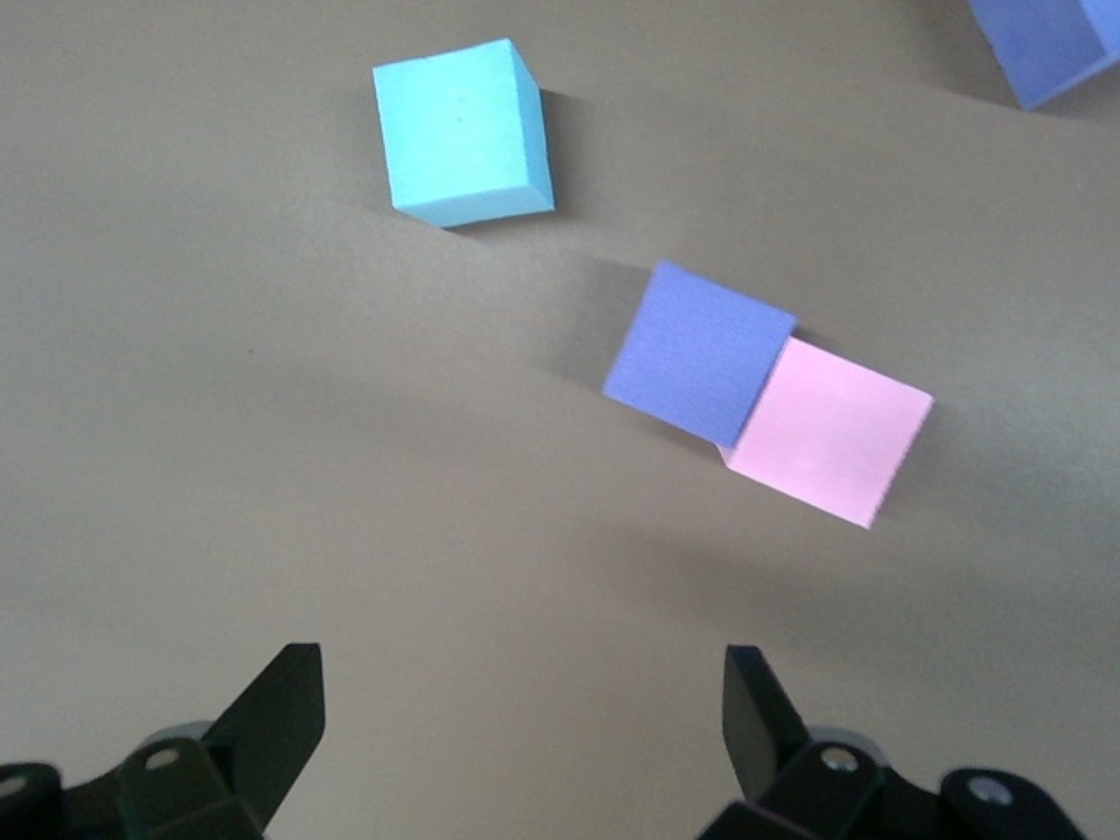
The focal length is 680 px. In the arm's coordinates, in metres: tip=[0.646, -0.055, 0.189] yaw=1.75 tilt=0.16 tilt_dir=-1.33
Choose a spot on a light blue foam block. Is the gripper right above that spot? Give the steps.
Light blue foam block: pixel (1052, 44)
Spot straight below the gripper: (605, 509)
Offset right in the image: about 0.184 m
Offset up in the image: about 0.197 m
Image right, in the arm's axes = (cos(yaw), sin(yaw)) = (cos(1.75), sin(1.75)) = (-0.178, 0.984)
Image up, in the arm's axes = (-sin(yaw), cos(yaw)) = (-0.984, -0.178)
Move = offset right * image right + offset up * image up = 0.184 * (-0.178, 0.984) + 0.197 * (-0.984, -0.178) = (-0.227, 0.146) m
New position = tip + move = (0.646, -0.055) + (-0.227, 0.146) = (0.419, 0.091) m
Length of the move = sqrt((-0.227)^2 + 0.146^2) = 0.270 m
Lined up (within 0.02 m)? 0.270 >= 0.02, so no
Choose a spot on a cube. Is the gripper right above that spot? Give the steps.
Cube: pixel (830, 433)
Spot straight below the gripper: (605, 509)
Offset right in the image: about 0.099 m
Offset up in the image: about 0.046 m
Image right, in the arm's axes = (cos(yaw), sin(yaw)) = (cos(1.75), sin(1.75)) = (-0.178, 0.984)
Image up, in the arm's axes = (-sin(yaw), cos(yaw)) = (-0.984, -0.178)
Move = offset right * image right + offset up * image up = 0.099 * (-0.178, 0.984) + 0.046 * (-0.984, -0.178) = (-0.063, 0.089) m
New position = tip + move = (0.646, -0.055) + (-0.063, 0.089) = (0.583, 0.034) m
Length of the move = sqrt((-0.063)^2 + 0.089^2) = 0.109 m
Lined up (within 0.02 m)? 0.109 >= 0.02, so no
